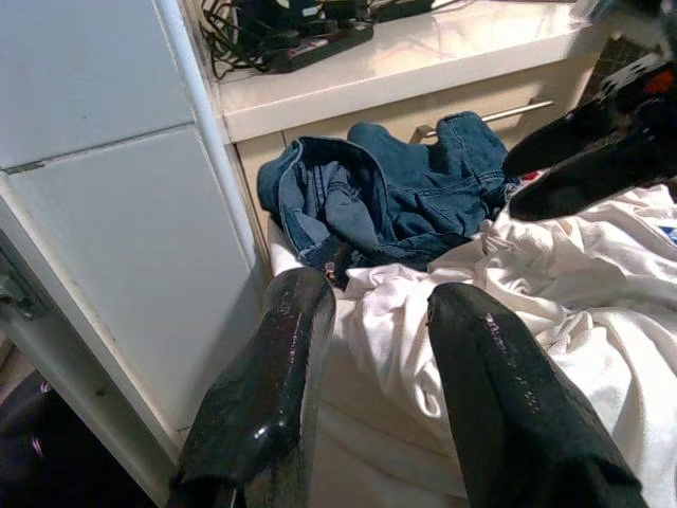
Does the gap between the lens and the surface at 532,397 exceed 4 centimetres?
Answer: yes
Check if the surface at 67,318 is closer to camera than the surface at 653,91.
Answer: no
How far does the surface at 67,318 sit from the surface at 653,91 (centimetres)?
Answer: 37.9 centimetres
